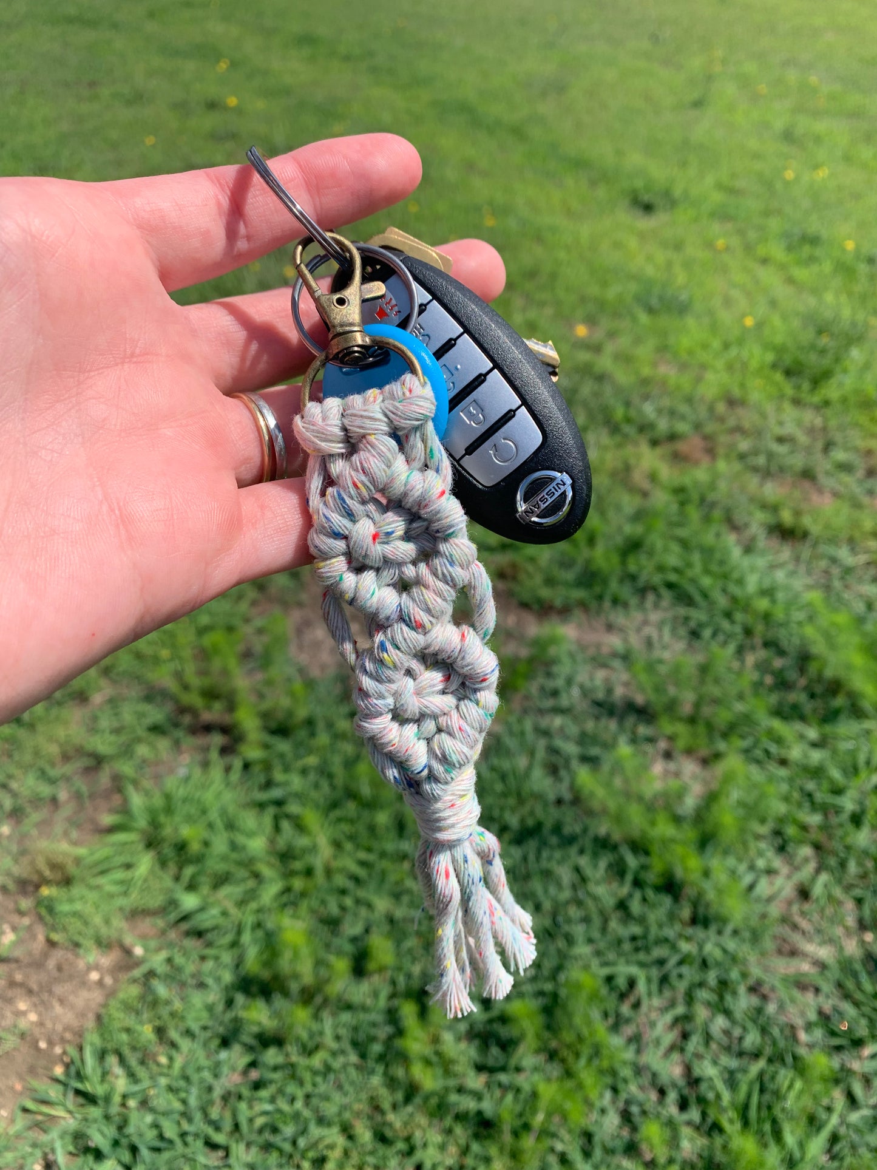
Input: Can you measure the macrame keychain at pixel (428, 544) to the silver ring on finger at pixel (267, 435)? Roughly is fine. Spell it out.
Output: seven centimetres
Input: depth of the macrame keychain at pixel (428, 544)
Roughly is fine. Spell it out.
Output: nineteen centimetres
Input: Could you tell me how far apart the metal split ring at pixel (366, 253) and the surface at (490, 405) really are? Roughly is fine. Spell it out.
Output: four centimetres
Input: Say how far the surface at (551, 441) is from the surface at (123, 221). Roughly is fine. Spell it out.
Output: eleven centimetres
